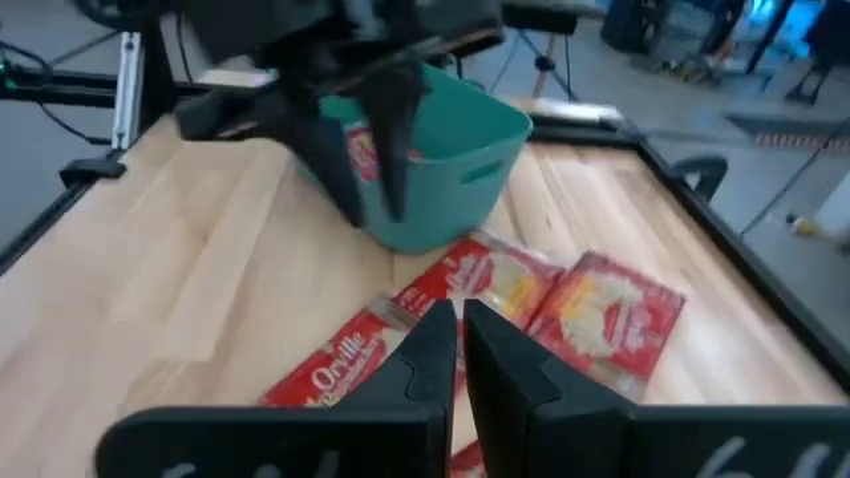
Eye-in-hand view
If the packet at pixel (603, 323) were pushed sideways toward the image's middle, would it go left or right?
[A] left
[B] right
A
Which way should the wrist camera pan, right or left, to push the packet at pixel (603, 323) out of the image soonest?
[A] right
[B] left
B
